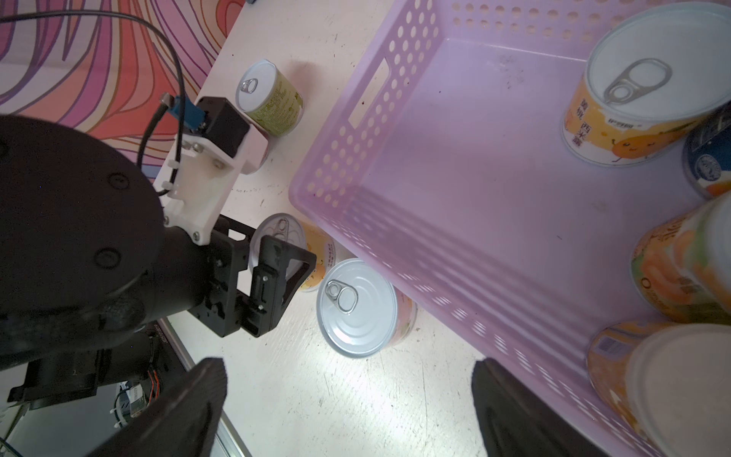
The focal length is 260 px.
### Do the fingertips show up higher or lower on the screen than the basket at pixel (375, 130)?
Lower

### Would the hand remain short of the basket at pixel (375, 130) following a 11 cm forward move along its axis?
Yep

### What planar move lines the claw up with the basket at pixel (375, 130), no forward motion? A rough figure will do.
2 cm right; 5 cm up

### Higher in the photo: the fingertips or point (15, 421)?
The fingertips

